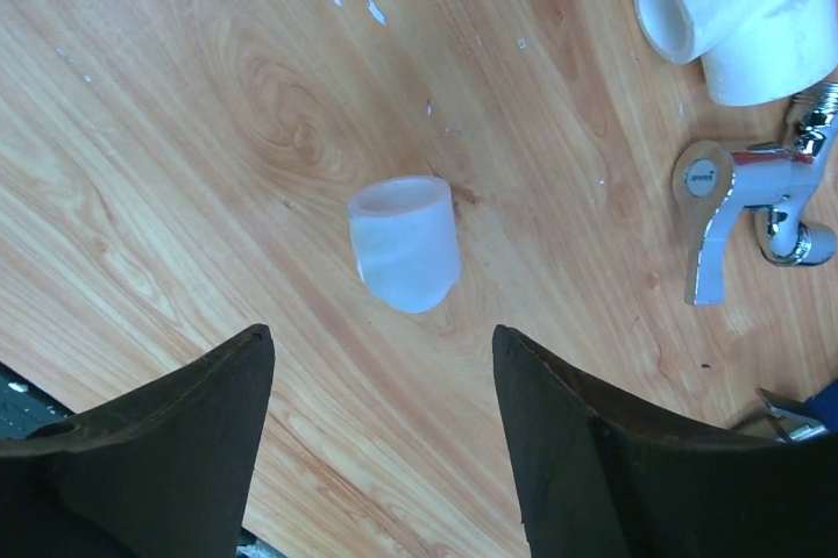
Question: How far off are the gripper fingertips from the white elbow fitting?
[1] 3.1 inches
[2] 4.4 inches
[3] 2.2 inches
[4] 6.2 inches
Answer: [4]

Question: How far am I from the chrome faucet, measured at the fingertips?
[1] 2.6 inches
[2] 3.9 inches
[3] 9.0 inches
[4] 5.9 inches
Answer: [4]

